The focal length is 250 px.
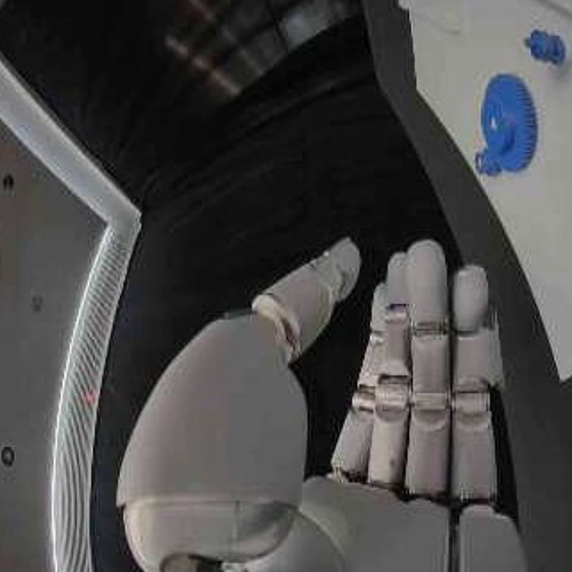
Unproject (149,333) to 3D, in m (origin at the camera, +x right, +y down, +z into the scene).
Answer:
(-0.767, 0.182, 1.241)

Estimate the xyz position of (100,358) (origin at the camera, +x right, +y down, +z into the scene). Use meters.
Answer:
(-1.211, 0.313, 1.306)

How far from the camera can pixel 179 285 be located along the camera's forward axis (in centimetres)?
123.8

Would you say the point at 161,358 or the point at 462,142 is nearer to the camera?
the point at 462,142

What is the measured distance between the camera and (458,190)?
0.28 meters

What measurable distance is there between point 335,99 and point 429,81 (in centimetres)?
115.7

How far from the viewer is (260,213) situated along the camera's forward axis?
114.2 cm

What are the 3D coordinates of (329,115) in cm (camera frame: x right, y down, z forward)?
(21.2, -74.9, 121.1)

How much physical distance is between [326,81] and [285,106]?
26.5 cm

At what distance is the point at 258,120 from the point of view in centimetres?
141.3

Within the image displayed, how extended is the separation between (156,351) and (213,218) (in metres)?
0.63

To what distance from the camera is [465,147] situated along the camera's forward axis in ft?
0.73

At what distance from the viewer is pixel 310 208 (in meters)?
1.02

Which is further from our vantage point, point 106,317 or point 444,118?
point 106,317

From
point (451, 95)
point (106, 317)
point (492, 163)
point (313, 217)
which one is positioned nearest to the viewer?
point (492, 163)

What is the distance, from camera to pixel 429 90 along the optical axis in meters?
0.29

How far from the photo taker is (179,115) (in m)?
1.29

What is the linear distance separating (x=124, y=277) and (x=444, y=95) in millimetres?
1844

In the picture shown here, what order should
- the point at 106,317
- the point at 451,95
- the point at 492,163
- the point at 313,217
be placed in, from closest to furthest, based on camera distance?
the point at 492,163 < the point at 451,95 < the point at 313,217 < the point at 106,317

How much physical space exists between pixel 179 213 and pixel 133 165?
1.465 feet

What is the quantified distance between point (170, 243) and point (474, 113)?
151.0cm

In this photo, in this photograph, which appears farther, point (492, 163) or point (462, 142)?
point (462, 142)

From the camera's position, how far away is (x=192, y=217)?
1.40 metres
